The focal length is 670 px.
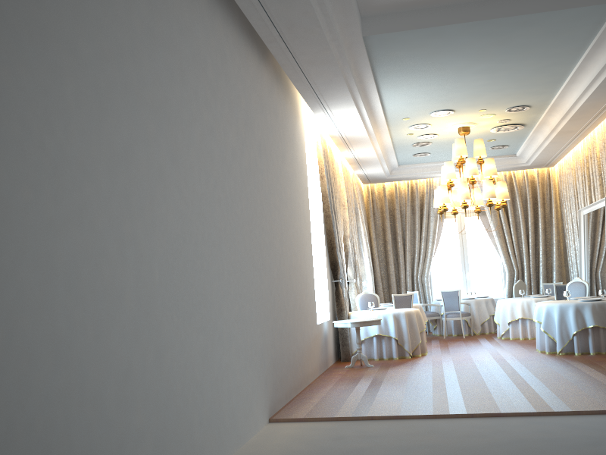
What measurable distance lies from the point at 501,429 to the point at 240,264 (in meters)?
2.84

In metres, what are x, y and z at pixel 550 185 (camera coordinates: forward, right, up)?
(17.66, 6.47, 1.10)

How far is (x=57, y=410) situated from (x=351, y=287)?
11.8 metres

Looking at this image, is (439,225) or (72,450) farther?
(439,225)

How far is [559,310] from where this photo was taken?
11232 millimetres

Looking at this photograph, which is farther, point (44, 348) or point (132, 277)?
point (132, 277)

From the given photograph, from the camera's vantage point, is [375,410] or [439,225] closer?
[375,410]

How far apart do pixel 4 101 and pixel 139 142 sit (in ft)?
4.72

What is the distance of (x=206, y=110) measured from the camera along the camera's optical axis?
584 centimetres

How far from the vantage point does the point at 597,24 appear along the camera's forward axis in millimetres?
8226

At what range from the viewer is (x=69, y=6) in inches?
142

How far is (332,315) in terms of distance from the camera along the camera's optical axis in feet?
40.0

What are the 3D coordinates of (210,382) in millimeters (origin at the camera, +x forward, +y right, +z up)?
(5396, -743, -1238)

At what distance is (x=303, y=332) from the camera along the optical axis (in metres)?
9.40

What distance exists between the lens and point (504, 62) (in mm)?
9459

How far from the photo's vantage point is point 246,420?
20.7 ft

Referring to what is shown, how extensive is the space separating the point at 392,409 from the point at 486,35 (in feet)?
15.3

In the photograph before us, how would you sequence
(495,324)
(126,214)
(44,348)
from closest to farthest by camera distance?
1. (44,348)
2. (126,214)
3. (495,324)

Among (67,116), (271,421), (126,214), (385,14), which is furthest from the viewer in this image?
(385,14)

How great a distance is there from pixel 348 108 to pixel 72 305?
24.8ft

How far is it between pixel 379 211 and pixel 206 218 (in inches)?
520

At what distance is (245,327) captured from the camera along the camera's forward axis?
21.4 ft

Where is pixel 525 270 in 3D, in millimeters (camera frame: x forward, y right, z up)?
(17366, 5704, -1095)
